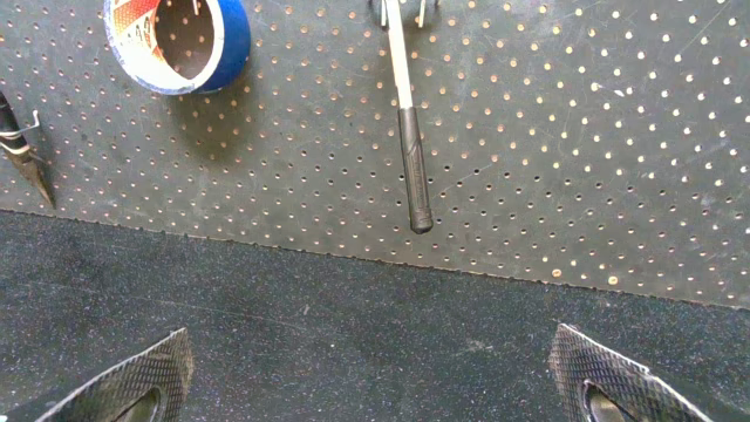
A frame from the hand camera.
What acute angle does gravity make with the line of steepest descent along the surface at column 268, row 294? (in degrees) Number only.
90
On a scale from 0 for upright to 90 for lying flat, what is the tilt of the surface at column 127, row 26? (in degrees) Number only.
4
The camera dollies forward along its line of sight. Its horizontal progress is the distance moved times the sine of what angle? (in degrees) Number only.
60
